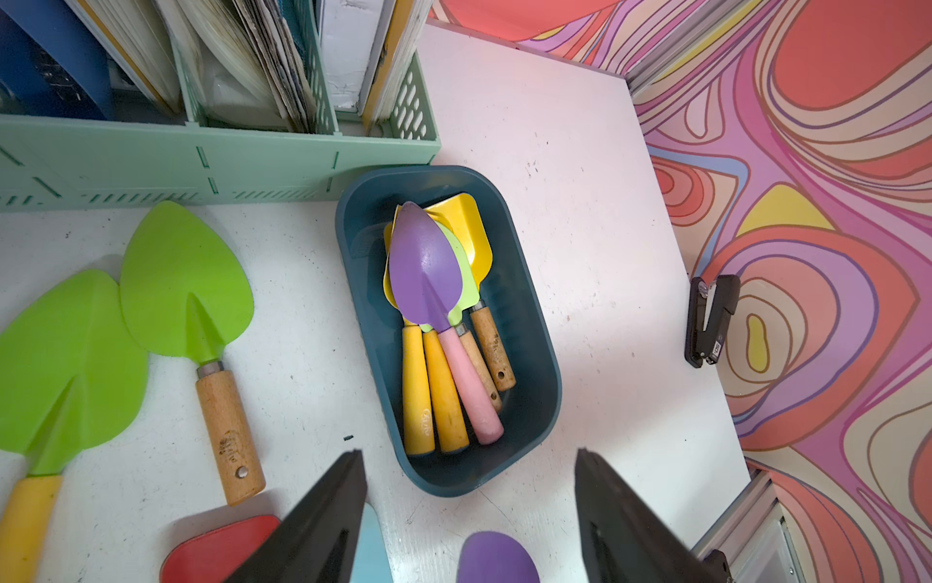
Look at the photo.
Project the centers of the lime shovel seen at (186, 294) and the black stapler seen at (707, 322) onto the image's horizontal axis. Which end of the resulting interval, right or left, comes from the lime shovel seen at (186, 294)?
left
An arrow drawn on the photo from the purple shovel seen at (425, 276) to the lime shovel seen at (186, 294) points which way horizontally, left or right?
left
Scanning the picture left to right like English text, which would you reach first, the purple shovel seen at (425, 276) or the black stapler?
the purple shovel
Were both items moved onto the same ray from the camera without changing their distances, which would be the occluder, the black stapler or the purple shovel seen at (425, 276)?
the purple shovel
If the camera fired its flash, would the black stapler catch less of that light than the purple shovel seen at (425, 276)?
yes
